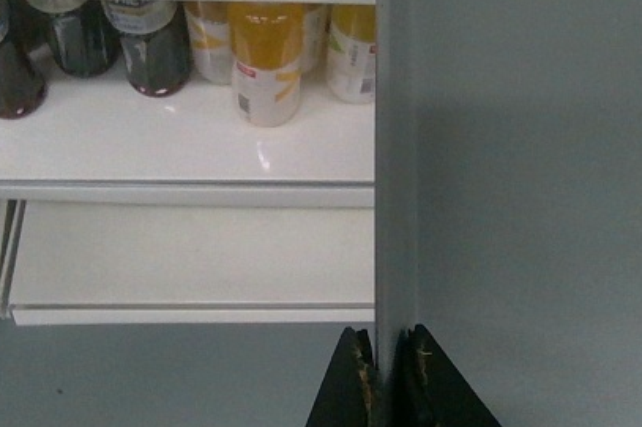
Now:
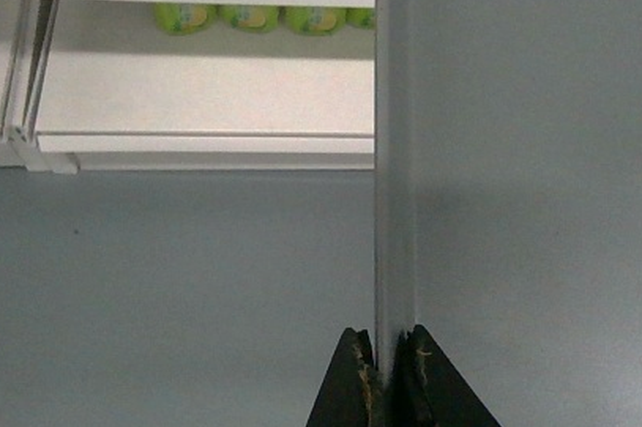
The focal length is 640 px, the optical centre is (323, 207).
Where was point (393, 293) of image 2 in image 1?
on the gripper
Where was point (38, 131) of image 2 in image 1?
[12, 304]
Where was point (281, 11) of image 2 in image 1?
hidden
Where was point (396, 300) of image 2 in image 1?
on the gripper
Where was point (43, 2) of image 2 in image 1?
hidden
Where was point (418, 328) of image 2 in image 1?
on the gripper
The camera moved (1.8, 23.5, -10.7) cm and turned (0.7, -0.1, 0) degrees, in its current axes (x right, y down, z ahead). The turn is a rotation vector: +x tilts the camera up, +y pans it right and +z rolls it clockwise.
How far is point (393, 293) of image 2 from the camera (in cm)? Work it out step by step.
Same point in image 1: it moves with the camera, so can't triangulate
Depth: about 9.5 cm
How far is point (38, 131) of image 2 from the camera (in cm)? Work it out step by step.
Same point in image 1: (12, 304)
Lens distortion: small
Corrected for the turn = (12, 304) rotated by (-0.7, 0.1, 0) degrees = (13, 312)
Disparity in y = 312 - 131 = 181 px
Pixels from centre = 312 - 207 = 105 px
Depth = (focal length * move down - pixels from centre * move ahead) / disparity = (640 * 23.5 - 105 * (-10.7)) / 181 = (15040 - (-1123.5)) / 181 = 16163.5 / 181 = 89.3 cm
